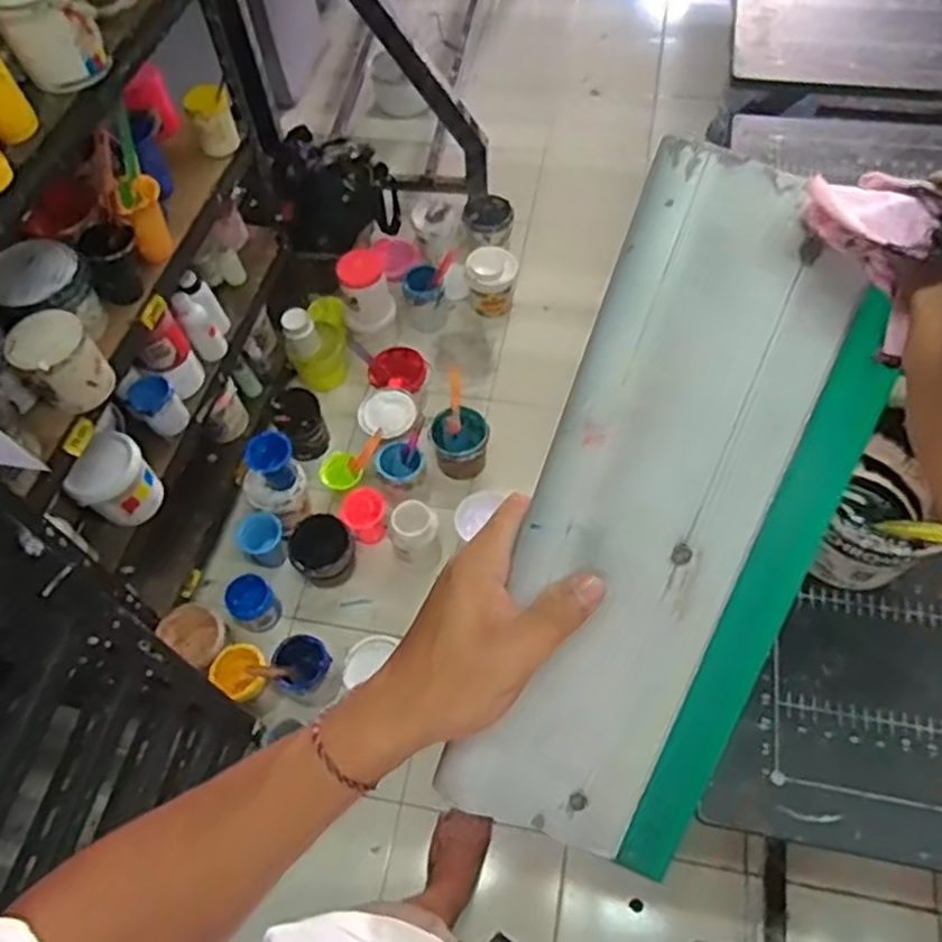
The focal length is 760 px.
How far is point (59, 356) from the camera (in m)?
1.034
